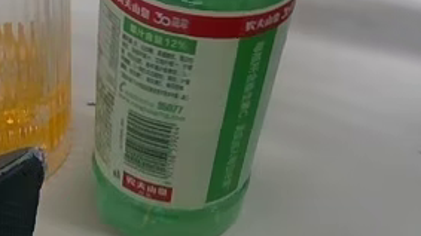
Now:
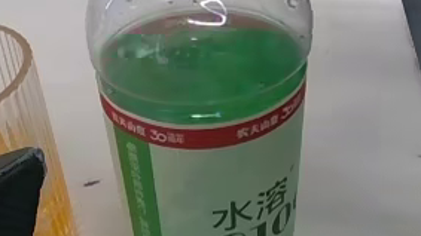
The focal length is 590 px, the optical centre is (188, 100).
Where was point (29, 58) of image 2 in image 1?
out of view
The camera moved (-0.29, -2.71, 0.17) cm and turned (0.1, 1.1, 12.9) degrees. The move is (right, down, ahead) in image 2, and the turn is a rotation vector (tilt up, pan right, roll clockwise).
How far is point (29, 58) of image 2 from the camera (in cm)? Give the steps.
Match in image 1: out of view, so can't triangulate
Estimated depth ≈ 20.2 cm
